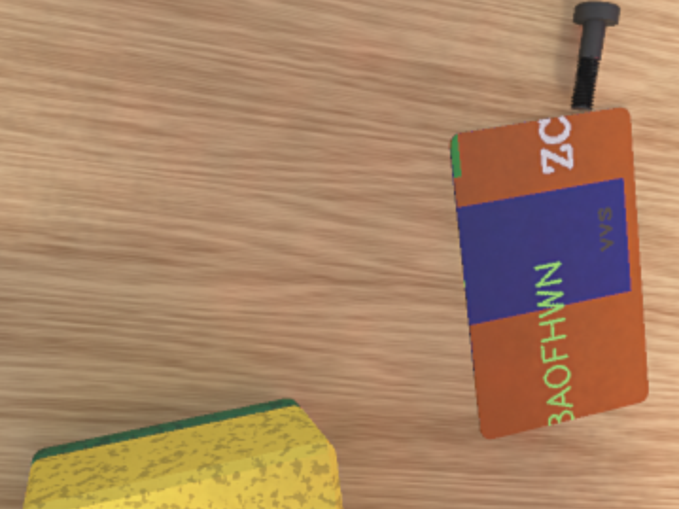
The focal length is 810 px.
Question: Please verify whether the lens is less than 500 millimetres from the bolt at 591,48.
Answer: yes

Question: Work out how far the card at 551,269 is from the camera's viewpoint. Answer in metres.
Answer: I'd say 0.229 metres.

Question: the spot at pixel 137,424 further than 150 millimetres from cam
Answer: yes

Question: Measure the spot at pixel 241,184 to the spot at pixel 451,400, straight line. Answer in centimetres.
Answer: The distance is about 8.4 centimetres.

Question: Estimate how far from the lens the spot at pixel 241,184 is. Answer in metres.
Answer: The depth is 0.201 metres.

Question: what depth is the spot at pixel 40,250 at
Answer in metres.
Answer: Depth: 0.188 metres.

